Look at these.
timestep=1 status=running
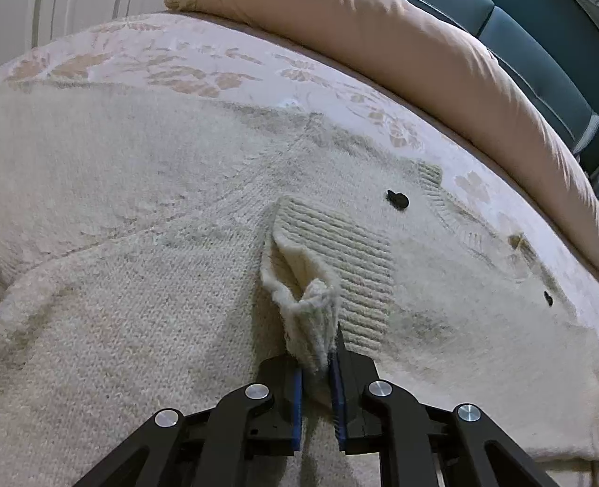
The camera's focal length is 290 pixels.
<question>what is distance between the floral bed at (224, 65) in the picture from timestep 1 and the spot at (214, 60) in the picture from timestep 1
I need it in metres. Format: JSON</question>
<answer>{"answer_m": 0.016}</answer>
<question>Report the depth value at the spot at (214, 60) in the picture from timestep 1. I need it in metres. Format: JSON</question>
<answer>{"answer_m": 0.249}</answer>
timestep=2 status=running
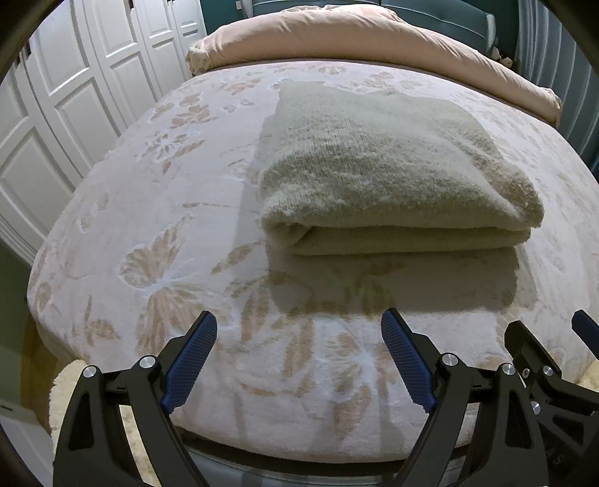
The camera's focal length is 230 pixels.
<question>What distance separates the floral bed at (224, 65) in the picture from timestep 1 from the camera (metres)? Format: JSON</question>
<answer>{"answer_m": 0.249}</answer>
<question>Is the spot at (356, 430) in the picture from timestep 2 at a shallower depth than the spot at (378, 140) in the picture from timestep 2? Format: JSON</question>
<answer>{"answer": true}</answer>
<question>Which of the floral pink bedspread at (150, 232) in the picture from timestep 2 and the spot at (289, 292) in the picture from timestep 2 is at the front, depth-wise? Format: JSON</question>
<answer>{"answer": "spot at (289, 292) in the picture from timestep 2"}</answer>
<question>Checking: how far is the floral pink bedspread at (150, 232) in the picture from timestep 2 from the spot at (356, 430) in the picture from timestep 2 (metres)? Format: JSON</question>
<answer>{"answer_m": 0.234}</answer>
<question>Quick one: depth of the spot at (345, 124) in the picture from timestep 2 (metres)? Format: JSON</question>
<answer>{"answer_m": 0.139}</answer>
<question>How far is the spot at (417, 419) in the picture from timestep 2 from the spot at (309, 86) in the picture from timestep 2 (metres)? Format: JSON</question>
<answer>{"answer_m": 0.295}</answer>
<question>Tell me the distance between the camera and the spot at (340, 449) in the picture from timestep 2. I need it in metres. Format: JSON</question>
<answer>{"answer_m": 0.099}</answer>
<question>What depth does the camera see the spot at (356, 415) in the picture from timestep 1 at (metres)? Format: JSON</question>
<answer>{"answer_m": 0.069}</answer>
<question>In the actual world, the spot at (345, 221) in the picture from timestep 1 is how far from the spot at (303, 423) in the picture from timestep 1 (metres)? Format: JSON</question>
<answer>{"answer_m": 0.107}</answer>
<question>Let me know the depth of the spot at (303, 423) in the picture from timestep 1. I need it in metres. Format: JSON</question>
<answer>{"answer_m": 0.092}</answer>
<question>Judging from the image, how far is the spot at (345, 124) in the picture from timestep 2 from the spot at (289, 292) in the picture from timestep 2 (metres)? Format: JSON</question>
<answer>{"answer_m": 0.121}</answer>
